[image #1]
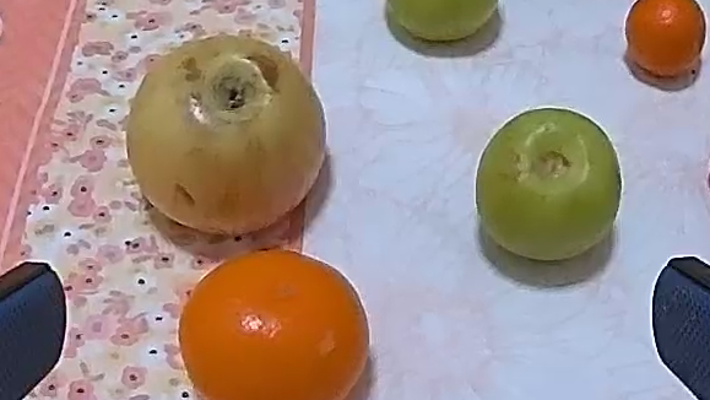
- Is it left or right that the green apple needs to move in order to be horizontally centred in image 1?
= left
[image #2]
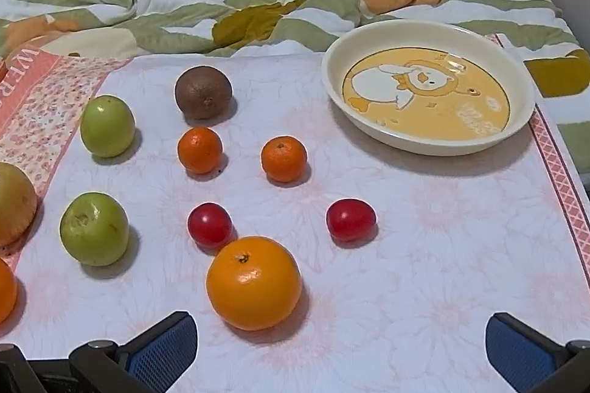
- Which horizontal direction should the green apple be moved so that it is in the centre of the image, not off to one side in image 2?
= right
